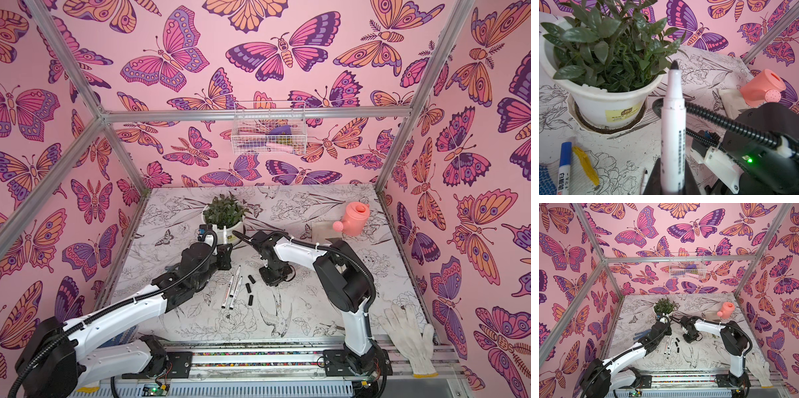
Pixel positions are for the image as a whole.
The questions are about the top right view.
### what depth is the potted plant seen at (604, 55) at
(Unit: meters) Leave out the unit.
0.119

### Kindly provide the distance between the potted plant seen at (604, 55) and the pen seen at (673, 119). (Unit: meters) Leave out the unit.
0.104

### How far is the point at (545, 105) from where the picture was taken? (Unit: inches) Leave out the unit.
9.3

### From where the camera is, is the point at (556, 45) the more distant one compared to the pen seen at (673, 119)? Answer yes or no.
Yes.

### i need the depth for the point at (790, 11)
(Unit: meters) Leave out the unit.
0.536

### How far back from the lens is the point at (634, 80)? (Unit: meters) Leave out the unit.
0.188

